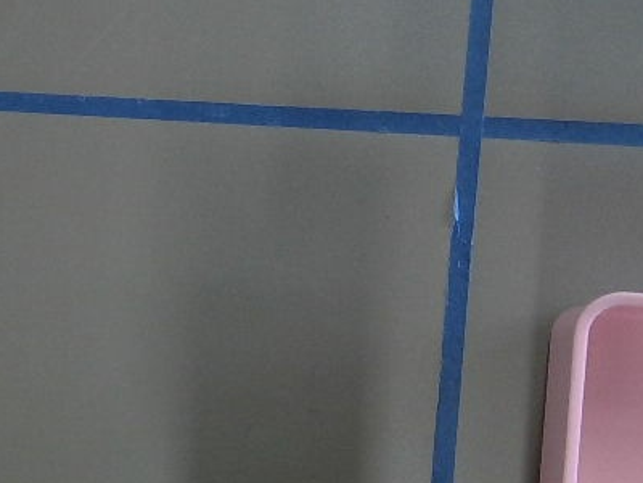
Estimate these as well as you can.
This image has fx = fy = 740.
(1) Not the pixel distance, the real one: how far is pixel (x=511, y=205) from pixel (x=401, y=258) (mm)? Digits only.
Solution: 56
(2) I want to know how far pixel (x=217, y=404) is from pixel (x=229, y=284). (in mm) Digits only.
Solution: 58
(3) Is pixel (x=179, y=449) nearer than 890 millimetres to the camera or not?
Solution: Yes
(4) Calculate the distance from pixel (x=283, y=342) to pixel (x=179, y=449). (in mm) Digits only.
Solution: 73
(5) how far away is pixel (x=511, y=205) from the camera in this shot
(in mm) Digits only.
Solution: 341
